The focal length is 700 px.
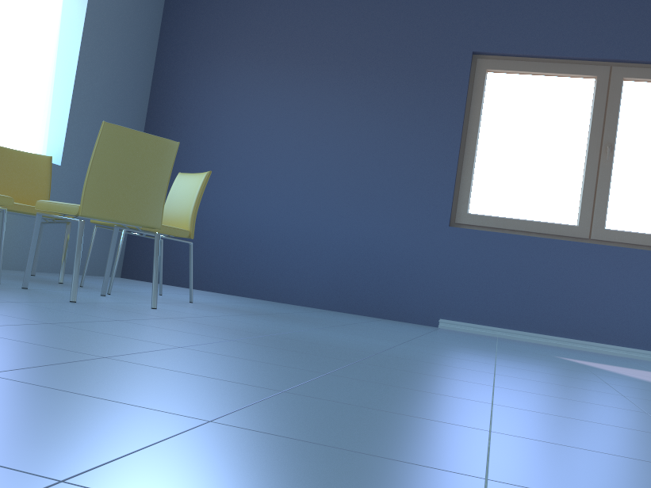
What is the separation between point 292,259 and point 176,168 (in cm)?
120

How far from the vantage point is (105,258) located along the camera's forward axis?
529cm

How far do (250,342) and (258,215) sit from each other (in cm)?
321

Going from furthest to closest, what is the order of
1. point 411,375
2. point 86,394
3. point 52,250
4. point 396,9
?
1. point 396,9
2. point 52,250
3. point 411,375
4. point 86,394

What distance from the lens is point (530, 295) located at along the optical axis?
188 inches

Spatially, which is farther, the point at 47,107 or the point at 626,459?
the point at 47,107

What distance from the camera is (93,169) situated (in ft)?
8.85

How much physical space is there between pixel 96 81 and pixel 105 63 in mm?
174

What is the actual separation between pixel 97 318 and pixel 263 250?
10.1 feet

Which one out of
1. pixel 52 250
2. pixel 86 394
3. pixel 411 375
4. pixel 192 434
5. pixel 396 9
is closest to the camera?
pixel 192 434

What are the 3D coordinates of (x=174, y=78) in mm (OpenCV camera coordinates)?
(-1196, -1318, 5562)

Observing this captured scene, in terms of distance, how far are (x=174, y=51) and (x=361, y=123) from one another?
166cm

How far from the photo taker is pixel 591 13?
484 centimetres

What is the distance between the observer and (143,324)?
7.29 ft

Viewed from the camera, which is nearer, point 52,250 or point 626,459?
point 626,459

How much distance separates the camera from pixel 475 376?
2110 millimetres

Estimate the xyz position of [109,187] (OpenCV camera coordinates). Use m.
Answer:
(-0.84, -0.22, 2.74)

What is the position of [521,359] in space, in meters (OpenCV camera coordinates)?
(0.86, 0.50, 3.08)

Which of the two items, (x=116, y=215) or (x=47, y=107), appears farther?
(x=47, y=107)

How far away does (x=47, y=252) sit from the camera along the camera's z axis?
461cm

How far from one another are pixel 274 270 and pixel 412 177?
1225 mm

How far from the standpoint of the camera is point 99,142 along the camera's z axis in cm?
268

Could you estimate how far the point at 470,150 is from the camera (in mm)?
5000
